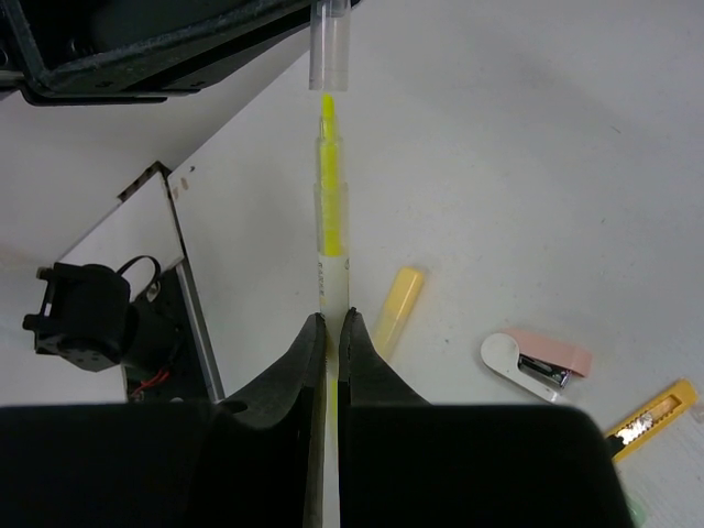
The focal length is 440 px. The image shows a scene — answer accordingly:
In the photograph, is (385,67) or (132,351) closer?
(132,351)

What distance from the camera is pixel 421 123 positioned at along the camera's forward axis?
0.445 metres

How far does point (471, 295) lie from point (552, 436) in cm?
32.6

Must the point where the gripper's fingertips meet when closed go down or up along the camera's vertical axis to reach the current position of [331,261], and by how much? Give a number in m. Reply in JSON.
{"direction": "up", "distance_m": 0.021}

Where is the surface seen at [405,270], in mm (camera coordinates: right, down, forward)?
(43, 2, 369)

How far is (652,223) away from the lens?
0.302 m

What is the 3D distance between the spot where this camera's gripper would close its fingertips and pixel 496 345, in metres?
0.184

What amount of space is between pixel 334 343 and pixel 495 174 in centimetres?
31.4

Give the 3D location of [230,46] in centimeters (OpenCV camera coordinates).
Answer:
(-3.4, -6.0, 11.7)

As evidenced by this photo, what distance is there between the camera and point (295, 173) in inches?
20.11

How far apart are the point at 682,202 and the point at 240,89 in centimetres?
57.0

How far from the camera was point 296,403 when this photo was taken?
0.074 metres

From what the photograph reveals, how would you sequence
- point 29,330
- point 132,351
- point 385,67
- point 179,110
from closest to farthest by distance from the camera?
point 29,330
point 132,351
point 385,67
point 179,110

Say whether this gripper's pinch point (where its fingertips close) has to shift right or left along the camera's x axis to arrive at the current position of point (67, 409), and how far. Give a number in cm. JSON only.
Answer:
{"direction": "left", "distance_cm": 1.8}

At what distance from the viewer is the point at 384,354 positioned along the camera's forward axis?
0.356 meters

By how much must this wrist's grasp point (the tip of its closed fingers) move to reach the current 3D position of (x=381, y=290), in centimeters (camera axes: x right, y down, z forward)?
(2.9, 0.2, 24.1)

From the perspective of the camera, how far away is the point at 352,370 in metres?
0.093

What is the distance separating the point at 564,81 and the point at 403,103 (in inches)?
6.32

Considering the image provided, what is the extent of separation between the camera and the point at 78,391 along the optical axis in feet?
1.816

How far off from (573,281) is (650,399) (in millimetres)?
90

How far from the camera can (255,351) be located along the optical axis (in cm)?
43.7

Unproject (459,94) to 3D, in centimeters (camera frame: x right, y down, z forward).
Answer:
(10.6, -17.5, 43.6)

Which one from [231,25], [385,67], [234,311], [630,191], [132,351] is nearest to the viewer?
[231,25]

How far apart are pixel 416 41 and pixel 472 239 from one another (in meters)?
0.274

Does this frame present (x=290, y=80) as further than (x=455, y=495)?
Yes

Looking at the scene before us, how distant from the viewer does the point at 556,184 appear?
0.349 m
